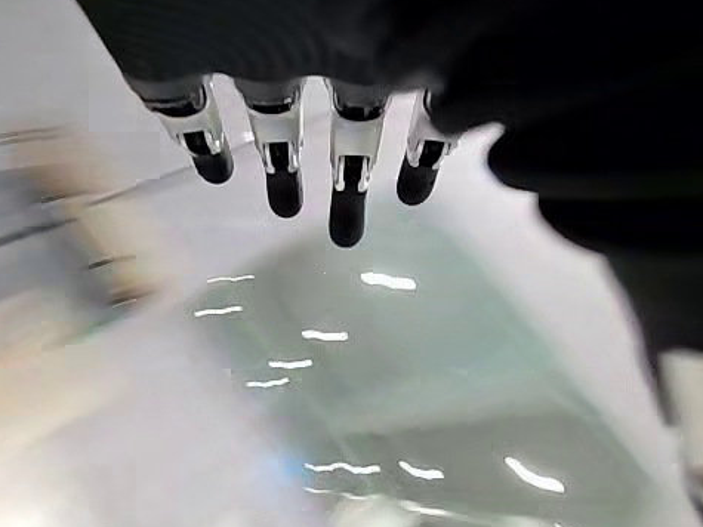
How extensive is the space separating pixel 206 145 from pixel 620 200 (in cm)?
9.1

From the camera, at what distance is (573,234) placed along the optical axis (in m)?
0.065

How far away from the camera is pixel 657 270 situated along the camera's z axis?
87 mm

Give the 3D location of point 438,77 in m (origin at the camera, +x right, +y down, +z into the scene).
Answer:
(0.010, -0.021, 0.054)

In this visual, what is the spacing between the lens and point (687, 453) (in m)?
0.176

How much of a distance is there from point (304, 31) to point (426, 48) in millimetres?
14

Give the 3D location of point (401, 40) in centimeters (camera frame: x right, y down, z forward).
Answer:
(0.5, -2.4, 5.1)

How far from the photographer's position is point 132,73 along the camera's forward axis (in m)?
0.064

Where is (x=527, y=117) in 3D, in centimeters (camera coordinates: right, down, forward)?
(2.0, -1.7, 5.5)

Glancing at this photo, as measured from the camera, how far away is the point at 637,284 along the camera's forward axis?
0.095 metres

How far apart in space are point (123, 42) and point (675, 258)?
7.4cm

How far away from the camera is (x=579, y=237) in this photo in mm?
65

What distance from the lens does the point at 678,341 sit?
0.110 metres

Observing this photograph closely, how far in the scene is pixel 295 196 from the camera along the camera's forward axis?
164mm

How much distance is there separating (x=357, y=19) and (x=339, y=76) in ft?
0.036

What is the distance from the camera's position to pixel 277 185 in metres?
0.159
